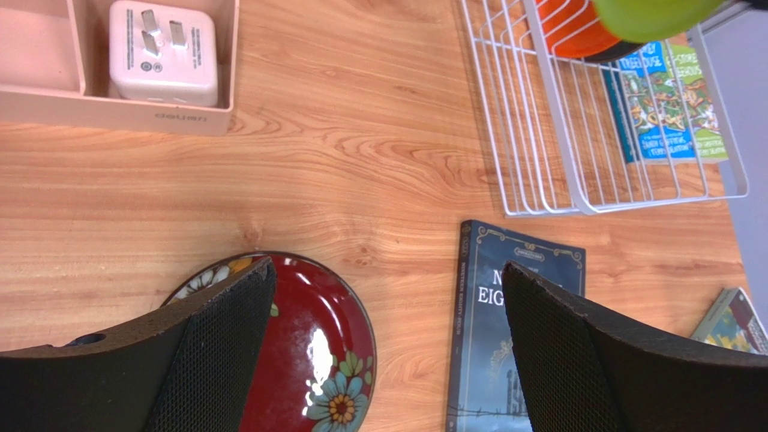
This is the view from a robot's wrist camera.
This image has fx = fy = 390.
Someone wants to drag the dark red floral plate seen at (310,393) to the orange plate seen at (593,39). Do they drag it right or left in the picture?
right
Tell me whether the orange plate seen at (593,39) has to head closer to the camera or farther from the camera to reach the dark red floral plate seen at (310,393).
closer
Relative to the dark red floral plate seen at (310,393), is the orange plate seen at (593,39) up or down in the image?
up
